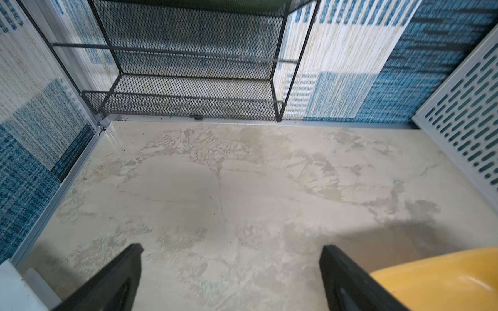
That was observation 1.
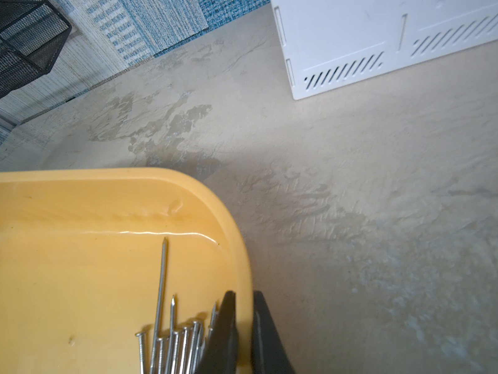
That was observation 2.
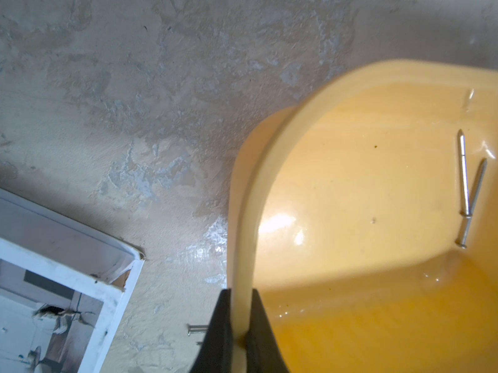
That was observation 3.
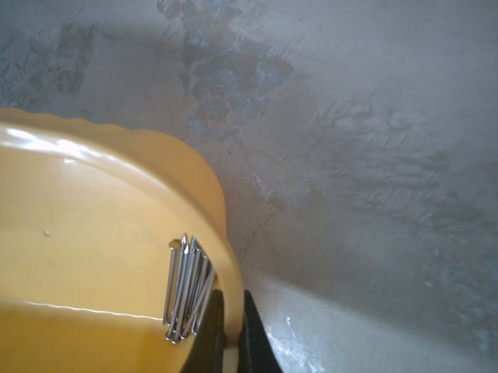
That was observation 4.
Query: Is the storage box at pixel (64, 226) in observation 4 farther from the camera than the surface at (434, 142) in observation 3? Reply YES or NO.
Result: NO.
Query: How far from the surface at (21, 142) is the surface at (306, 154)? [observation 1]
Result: 48.3 cm.
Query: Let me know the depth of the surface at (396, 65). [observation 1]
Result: 41.3 cm.
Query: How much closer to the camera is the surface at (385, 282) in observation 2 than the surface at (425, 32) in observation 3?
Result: 3.6 cm.
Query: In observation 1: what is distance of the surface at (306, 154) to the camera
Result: 38.1 cm.
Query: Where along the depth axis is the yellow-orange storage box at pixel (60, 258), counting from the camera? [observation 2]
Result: 16.7 cm.
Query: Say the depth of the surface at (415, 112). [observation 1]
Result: 49.0 cm.
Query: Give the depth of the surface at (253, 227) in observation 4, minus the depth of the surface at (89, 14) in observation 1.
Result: -16.0 cm.
